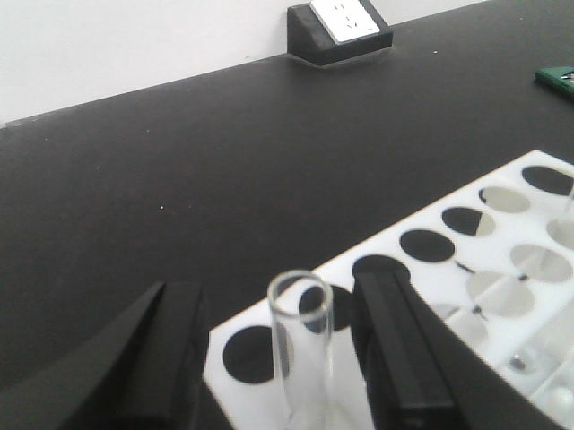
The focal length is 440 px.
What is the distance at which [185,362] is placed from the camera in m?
0.085

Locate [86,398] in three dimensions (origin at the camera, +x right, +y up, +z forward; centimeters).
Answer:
(-2.8, -3.0, 6.5)

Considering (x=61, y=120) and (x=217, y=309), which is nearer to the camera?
(x=217, y=309)

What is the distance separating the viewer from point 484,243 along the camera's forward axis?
7.67 inches

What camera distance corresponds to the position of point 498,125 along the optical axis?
0.482 m

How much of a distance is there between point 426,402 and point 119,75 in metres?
0.599

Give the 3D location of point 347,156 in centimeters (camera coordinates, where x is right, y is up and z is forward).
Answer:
(7.0, 4.0, 44.6)

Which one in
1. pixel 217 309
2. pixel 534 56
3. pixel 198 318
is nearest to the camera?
pixel 198 318

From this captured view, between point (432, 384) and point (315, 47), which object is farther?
point (315, 47)

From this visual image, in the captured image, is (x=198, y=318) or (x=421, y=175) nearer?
(x=198, y=318)

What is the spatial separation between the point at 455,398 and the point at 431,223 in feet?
0.482

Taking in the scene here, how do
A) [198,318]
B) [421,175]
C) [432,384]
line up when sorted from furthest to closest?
[421,175] → [198,318] → [432,384]

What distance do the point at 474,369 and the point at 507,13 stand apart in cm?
93.7

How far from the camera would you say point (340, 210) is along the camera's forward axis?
1.231 feet

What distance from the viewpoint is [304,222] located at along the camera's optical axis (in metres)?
0.363

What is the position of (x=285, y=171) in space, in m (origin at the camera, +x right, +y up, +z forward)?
(0.007, 0.023, 0.427)

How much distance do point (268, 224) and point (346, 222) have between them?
6.4cm

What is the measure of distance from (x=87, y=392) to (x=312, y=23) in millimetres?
669

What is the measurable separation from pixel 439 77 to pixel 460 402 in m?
0.599

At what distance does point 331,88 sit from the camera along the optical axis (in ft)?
1.938

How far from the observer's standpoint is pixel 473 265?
0.185m

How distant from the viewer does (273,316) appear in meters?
0.103

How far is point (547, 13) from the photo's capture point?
0.831 meters
